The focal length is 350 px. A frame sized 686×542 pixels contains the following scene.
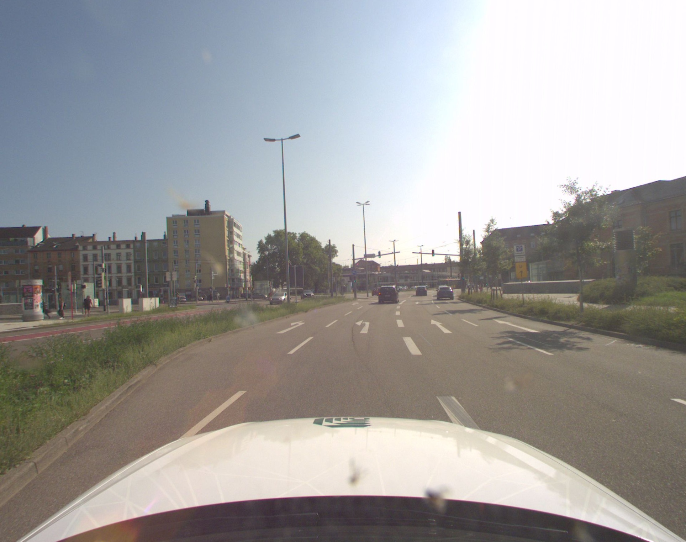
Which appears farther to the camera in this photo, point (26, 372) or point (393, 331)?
point (393, 331)

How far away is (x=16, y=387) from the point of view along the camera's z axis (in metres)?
4.75

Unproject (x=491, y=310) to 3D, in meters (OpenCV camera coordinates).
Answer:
(9.31, 2.46, 21.83)

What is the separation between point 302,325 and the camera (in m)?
15.0

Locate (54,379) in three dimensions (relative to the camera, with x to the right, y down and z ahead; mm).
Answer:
(-4625, 1728, 5380)

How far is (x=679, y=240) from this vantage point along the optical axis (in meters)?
43.1

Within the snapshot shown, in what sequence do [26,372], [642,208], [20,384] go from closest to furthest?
[20,384], [26,372], [642,208]

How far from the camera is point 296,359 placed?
7400 millimetres

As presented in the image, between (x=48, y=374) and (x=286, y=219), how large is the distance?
19.4 meters

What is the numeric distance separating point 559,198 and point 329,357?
11650 millimetres

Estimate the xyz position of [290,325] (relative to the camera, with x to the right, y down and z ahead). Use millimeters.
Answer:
(-2293, 2350, 14929)

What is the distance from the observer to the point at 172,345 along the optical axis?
26.0 feet

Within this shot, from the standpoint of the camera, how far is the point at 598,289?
22101 mm

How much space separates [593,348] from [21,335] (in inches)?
835

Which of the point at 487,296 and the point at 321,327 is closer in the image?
the point at 321,327

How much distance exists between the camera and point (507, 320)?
15.4m

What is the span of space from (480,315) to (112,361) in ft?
54.8

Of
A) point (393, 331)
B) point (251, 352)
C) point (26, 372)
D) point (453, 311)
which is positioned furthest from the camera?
point (453, 311)

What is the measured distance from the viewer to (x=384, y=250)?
150 ft

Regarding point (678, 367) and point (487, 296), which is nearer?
point (678, 367)

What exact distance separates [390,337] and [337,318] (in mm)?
7432

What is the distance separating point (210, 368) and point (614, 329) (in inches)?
474

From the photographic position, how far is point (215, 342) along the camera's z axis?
10126 millimetres
